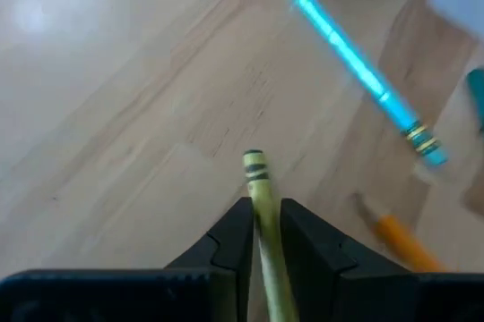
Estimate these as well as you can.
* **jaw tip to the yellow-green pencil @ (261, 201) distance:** 0.6 centimeters.
